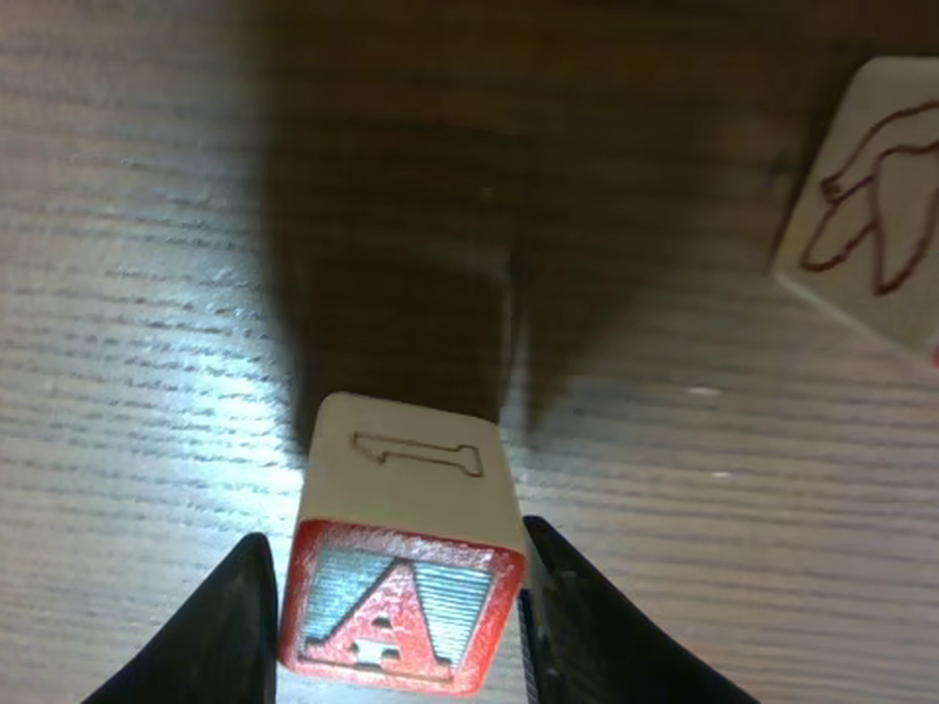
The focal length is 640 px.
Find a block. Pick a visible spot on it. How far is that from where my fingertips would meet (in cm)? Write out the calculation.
Where the fingertips would meet: at (377, 582), depth ≈ 9.5 cm
Block: at (405, 577), depth ≈ 8.1 cm
Forward = object depth − fingertip depth = 8.1 − 9.5 = -1.4 cm
Right of the fingertips ≈ 0.4 cm
Down from the fingertips ≈ -0.6 cm
Total distance = √(forward² + right² + down²) = √((-1.4)² + 0.4² + (-0.6)²) = 1.6 cm
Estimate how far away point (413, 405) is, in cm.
10.4
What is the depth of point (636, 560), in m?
0.117
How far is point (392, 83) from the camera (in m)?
0.083
